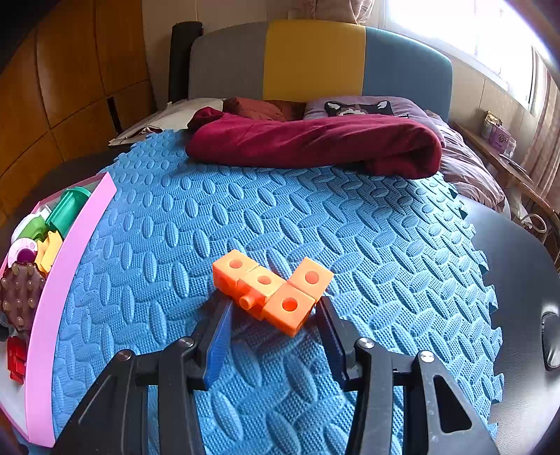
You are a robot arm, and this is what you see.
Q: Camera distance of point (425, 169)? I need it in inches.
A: Point (425, 169) is at a depth of 7.6 in.
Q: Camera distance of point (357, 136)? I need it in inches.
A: Point (357, 136) is at a depth of 7.5 in.
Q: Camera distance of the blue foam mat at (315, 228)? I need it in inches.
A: The blue foam mat at (315, 228) is at a depth of 6.7 in.
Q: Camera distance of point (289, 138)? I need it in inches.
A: Point (289, 138) is at a depth of 8.7 in.
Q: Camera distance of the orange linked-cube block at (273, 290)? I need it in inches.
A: The orange linked-cube block at (273, 290) is at a depth of 4.3 in.
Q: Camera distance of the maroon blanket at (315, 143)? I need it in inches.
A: The maroon blanket at (315, 143) is at a depth of 8.3 in.
